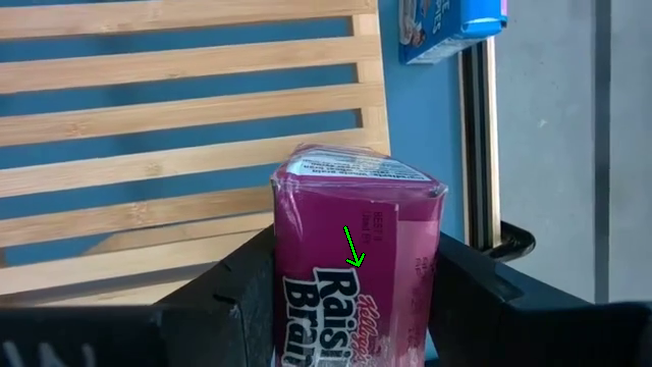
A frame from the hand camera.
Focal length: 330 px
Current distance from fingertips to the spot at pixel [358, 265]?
3.0 cm
